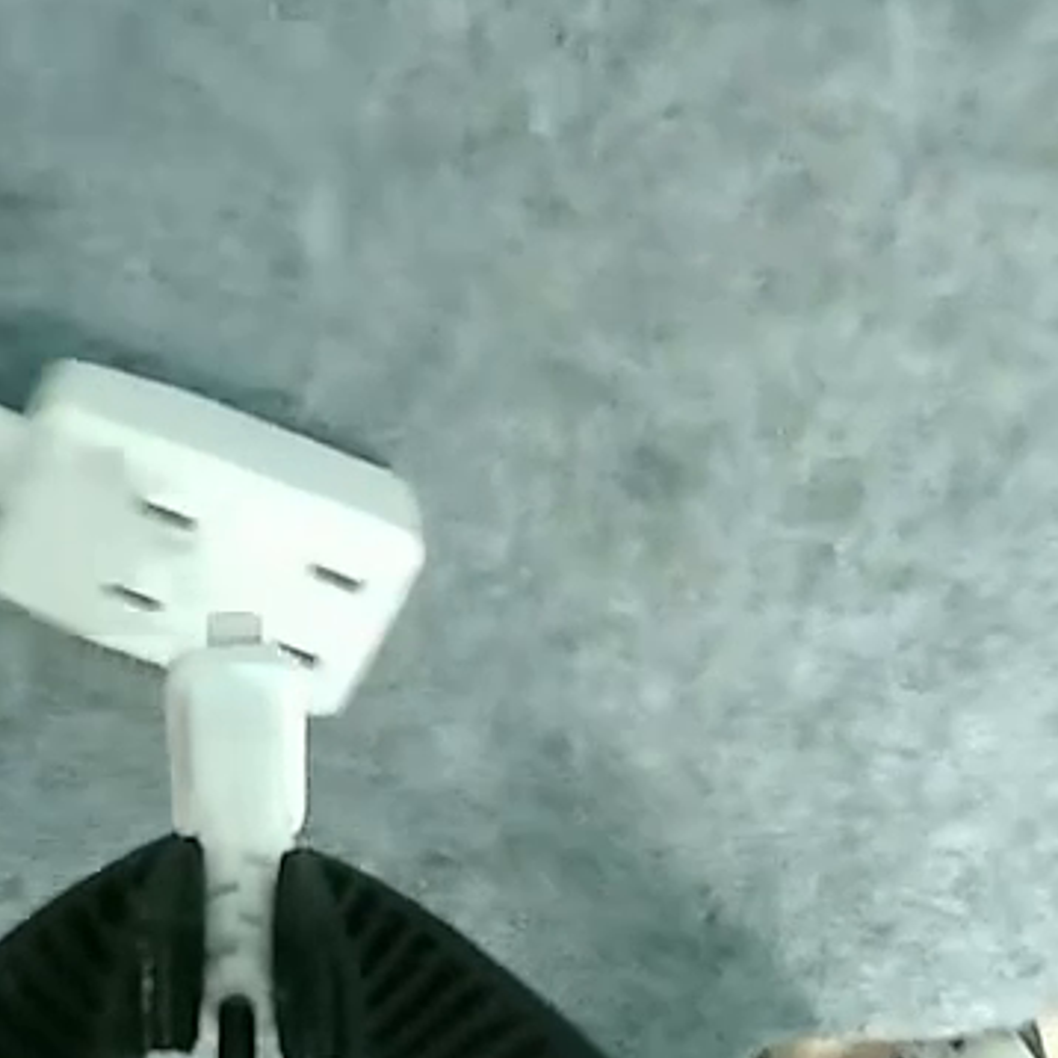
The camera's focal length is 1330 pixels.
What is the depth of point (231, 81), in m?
0.148
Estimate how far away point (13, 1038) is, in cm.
10.0
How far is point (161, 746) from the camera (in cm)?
19.4
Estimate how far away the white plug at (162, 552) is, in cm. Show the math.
True span ≈ 3.2 cm
Opposite edges: (125, 651), (220, 405)
Apparent span = √((220 - 125)² + (651 - 405)²) = 264 px
Depth = focal length · true span / apparent span = 1330 · 3.2 / 264 = 16.1 cm
